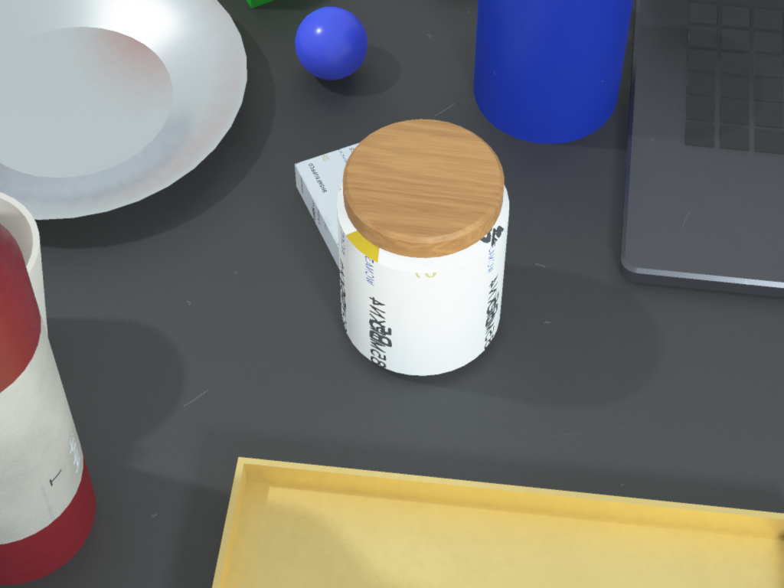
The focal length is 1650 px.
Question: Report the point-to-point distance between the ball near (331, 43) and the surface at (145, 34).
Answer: Approx. 0.121 m.

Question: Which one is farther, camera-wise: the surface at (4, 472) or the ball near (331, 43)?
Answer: The ball near (331, 43).

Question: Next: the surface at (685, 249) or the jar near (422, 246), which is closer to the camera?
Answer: The jar near (422, 246).

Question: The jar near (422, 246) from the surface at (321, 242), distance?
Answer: Approx. 0.147 m.

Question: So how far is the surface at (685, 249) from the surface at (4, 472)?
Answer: Approx. 0.374 m.

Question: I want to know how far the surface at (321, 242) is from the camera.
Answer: Approx. 0.883 m.

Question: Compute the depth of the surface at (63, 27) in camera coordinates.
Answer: Approx. 0.972 m.

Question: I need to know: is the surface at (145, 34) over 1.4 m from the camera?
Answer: No.

